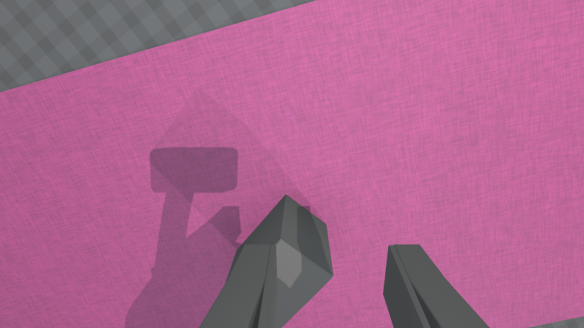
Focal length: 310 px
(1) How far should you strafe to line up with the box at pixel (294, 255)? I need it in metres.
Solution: Left 0.016 metres
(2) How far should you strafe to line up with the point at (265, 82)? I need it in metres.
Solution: Left 0.038 metres
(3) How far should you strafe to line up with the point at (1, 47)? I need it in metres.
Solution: Left 0.228 metres
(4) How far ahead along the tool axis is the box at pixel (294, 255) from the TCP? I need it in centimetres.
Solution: 7.3 centimetres
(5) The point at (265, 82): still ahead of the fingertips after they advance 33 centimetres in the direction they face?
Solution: No
